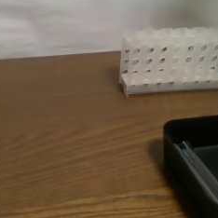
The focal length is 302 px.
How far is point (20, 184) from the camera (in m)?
0.332
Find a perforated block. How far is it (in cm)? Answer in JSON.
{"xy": [178, 61], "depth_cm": 48.5}
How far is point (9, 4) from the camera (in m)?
0.578
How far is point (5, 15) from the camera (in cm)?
58.7
